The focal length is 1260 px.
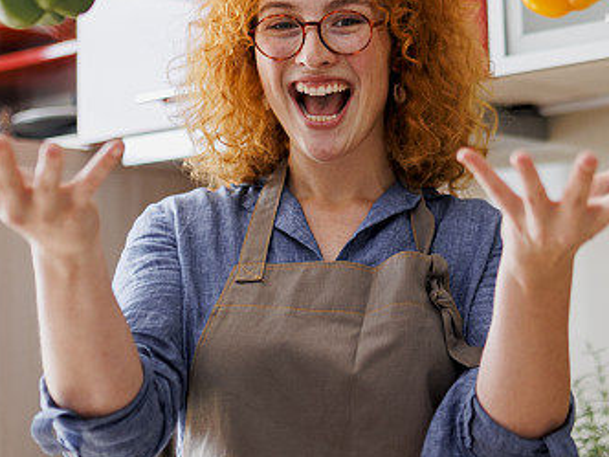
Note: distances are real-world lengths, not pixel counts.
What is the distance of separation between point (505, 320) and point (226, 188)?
41cm

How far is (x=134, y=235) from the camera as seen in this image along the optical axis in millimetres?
1252

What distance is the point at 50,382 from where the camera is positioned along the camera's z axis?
3.41 ft

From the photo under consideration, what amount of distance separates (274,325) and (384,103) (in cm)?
24

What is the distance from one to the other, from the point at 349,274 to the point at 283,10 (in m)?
0.26

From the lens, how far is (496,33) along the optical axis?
1662 millimetres

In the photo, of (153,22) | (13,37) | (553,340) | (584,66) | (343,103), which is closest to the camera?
(553,340)

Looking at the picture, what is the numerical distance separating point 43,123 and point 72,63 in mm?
130

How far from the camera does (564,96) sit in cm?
190

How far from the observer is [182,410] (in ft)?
3.95

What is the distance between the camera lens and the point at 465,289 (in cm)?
121

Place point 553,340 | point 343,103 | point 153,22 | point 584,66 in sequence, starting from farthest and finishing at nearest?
1. point 153,22
2. point 584,66
3. point 343,103
4. point 553,340

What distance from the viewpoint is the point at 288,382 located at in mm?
1159

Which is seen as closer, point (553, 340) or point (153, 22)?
point (553, 340)

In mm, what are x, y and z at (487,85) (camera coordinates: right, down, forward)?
(253, -199, 1731)

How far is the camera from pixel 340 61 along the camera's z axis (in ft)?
3.83

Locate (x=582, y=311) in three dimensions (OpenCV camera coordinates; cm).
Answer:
(45, 13, 200)

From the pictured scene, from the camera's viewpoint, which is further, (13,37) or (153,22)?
(13,37)

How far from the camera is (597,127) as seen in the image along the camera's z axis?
1.95 m

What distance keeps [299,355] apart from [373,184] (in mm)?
194

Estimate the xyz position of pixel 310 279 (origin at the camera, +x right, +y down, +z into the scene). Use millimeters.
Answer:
(7, 48, 1198)

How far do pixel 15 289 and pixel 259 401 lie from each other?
1.10 m

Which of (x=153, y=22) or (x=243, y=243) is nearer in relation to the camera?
(x=243, y=243)
